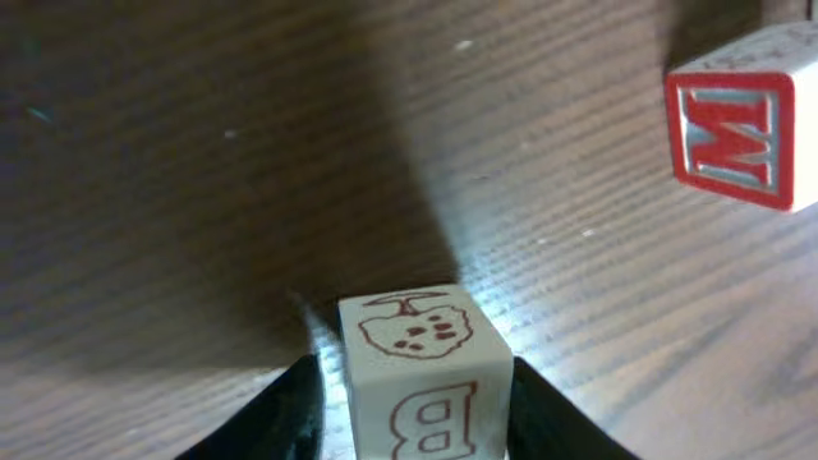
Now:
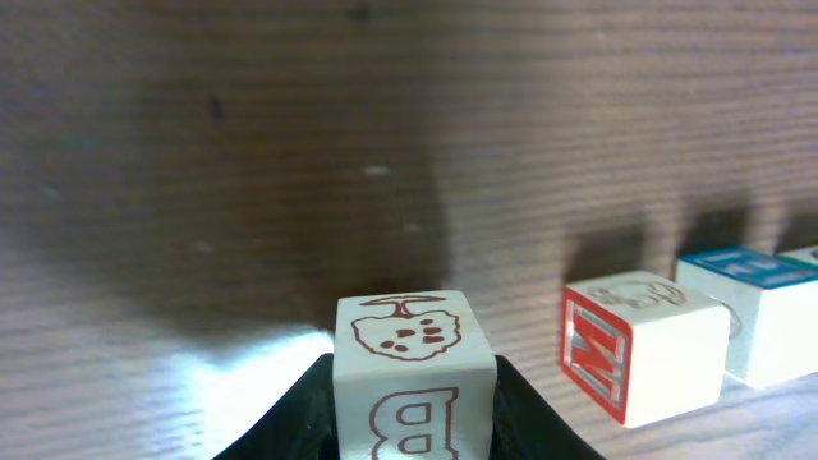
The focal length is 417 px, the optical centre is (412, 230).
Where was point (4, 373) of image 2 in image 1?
[92, 321]
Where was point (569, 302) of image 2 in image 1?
[676, 91]
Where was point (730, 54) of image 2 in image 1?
out of view
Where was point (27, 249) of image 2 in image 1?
[51, 187]
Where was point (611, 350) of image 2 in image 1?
[754, 123]
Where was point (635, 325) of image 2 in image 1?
[792, 69]
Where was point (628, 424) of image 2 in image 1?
[796, 207]
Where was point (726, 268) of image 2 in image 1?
out of view
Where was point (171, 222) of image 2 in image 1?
[184, 115]
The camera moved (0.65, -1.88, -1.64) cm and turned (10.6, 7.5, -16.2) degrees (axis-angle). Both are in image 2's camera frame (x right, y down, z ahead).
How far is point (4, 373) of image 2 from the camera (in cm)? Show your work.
Match in image 1: (92, 321)
Lens distortion: small
Corrected for the turn = (92, 321) rotated by (-10.6, -7.5, 16.2) degrees = (-49, 302)
Disparity in y = 302 - 373 = -71 px
Pixels from centre = 302 - 230 = 72 px
Depth = (focal length · move down - pixels from centre · move ahead) / disparity = (417 · (-1.88) - 72 · (-1.64)) / (-71) = (-783.96 - (-118.08)) / (-71) = -665.88 / (-71) = 9.4 cm
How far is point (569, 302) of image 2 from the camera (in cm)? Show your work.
Match in image 1: (676, 91)
Lens distortion: small
Corrected for the turn = (676, 91) rotated by (-10.6, -7.5, 16.2) degrees = (615, 242)
Disparity in y = 242 - 302 = -60 px
Pixels from centre = 242 - 230 = 12 px
Depth = (focal length · move down - pixels from centre · move ahead) / disparity = (417 · (-1.88) - 12 · (-1.64)) / (-60) = (-783.96 - (-19.68)) / (-60) = -764.28 / (-60) = 12.7 cm
